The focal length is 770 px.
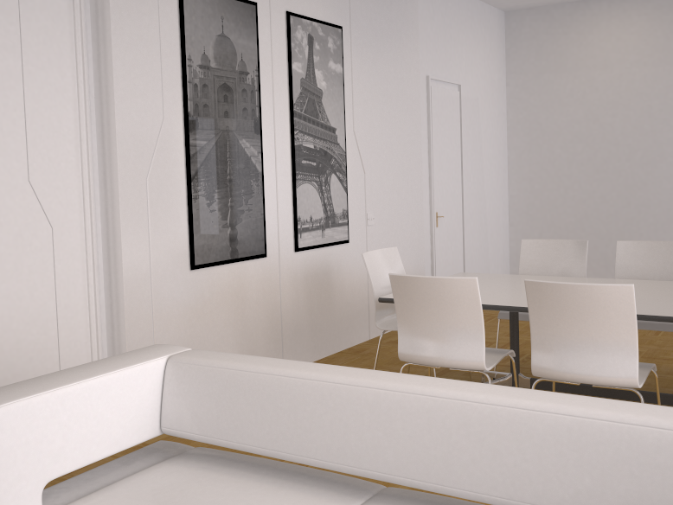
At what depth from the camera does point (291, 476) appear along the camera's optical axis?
235cm

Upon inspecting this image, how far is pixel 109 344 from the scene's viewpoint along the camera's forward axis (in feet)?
14.5

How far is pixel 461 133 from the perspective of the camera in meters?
8.75

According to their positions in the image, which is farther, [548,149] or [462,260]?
[548,149]

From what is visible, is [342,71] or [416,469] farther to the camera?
[342,71]

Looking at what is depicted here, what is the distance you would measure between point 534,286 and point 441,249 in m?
4.83

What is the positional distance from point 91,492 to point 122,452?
184 cm

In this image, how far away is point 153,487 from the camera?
2.29 meters

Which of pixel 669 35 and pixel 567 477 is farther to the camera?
pixel 669 35

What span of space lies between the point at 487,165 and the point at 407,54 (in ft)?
8.82

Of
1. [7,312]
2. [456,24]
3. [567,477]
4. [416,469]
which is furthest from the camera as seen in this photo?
[456,24]

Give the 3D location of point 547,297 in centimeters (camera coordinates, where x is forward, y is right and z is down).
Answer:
(352, 95, 20)

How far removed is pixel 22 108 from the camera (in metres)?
3.89

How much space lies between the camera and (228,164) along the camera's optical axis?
5034 millimetres

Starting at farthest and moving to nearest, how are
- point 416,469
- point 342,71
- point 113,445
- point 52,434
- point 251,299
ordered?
point 342,71, point 251,299, point 113,445, point 52,434, point 416,469

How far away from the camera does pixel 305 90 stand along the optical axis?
5.78 metres

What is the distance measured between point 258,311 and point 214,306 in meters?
0.48

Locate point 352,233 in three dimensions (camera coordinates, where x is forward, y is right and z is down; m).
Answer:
(6.45, 0.13, -0.16)

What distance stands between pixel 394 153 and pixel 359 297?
1.43m

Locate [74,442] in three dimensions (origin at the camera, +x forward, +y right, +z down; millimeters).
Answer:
(2235, -763, 553)

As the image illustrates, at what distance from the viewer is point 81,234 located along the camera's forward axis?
13.9 feet

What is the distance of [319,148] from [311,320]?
1340 millimetres

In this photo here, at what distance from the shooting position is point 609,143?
9.46 metres
